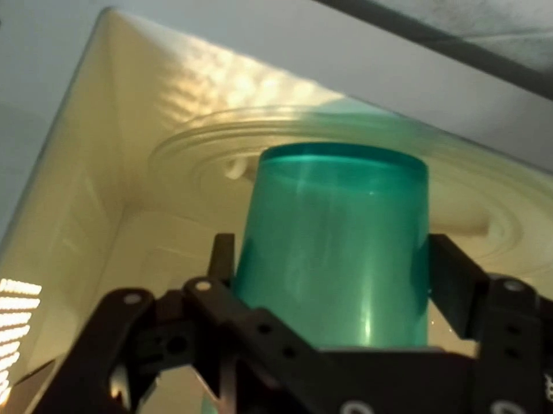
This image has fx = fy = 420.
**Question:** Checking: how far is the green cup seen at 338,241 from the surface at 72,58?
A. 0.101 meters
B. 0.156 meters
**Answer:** A

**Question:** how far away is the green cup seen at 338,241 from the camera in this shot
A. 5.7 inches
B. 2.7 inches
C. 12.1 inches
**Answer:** A

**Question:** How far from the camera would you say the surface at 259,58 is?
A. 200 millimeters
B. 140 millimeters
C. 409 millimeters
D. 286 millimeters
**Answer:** B

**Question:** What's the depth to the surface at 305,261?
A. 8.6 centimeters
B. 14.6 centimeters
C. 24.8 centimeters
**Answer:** B

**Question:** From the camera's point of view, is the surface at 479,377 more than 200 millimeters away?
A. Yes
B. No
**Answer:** B

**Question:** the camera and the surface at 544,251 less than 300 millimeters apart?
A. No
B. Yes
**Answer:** B

